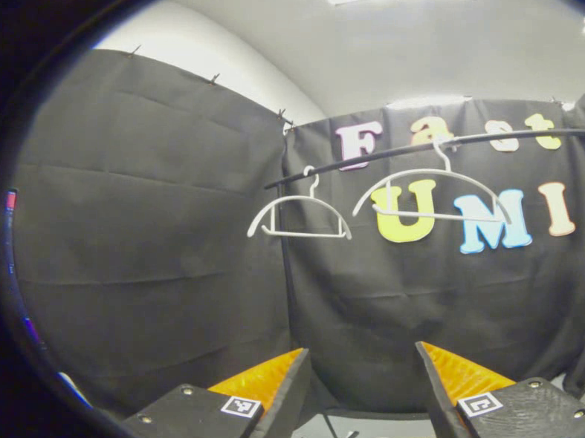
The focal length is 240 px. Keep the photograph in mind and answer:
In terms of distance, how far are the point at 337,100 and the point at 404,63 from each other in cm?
116.8

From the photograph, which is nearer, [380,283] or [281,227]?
[380,283]

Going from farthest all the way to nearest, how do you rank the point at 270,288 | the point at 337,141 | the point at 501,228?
the point at 337,141
the point at 270,288
the point at 501,228

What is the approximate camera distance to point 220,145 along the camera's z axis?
1.13 meters

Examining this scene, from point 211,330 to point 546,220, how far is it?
1489 millimetres

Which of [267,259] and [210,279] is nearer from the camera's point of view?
[210,279]

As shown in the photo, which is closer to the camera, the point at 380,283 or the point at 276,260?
the point at 380,283

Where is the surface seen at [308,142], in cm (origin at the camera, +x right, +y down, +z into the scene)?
(8.3, -55.4, 146.0)

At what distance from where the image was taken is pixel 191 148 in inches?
38.81

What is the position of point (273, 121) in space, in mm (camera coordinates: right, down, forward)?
(-172, -763, 1536)

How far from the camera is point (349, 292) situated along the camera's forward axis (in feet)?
3.39

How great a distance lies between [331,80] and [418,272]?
290.9cm

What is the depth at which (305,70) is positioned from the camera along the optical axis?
2.48m

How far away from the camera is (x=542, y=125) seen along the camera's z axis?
1.969 feet

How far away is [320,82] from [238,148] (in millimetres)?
2242

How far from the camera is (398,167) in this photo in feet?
3.61

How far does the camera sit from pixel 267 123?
1.48m

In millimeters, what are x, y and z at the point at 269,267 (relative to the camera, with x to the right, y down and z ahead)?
(-123, 271, 1168)

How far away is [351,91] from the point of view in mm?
2771

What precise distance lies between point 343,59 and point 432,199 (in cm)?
240.2

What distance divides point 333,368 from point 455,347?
62.5cm

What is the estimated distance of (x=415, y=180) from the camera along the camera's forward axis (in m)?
1.03

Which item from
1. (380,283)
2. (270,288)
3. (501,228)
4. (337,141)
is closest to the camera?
(501,228)
